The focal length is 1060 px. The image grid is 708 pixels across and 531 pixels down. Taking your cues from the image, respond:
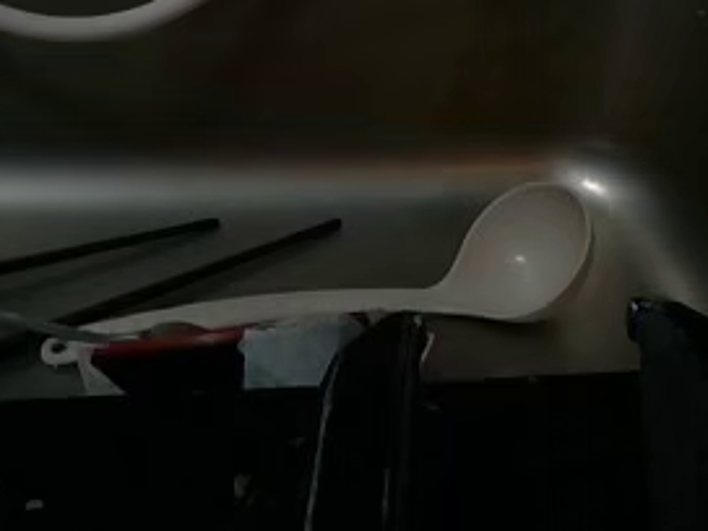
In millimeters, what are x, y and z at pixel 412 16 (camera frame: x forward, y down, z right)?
(513, -123, 29)

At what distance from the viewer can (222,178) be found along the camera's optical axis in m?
0.548

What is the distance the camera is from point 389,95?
0.538 meters

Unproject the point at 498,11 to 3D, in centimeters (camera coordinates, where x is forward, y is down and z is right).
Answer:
(51.4, -12.7, 7.2)

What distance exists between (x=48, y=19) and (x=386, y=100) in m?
0.171

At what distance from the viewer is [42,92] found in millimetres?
518

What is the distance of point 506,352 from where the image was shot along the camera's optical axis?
0.481 m

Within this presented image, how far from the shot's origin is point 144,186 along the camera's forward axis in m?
0.541

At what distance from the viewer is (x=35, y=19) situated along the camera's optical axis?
1.480 feet

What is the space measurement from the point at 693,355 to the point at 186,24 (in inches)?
17.45

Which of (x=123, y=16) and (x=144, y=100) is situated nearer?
(x=123, y=16)

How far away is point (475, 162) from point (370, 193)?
5.9 centimetres

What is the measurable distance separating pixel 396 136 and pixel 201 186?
0.104 metres

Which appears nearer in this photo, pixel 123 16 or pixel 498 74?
pixel 123 16

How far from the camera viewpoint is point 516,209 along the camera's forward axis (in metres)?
0.506

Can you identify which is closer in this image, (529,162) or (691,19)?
(691,19)

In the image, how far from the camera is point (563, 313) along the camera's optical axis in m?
0.495

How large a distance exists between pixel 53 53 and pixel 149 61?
0.145 feet

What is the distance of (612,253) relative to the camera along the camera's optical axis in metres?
0.530

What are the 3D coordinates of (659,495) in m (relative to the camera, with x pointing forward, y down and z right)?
(0.096, 0.021, 0.028)

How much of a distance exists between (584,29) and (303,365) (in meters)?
0.253
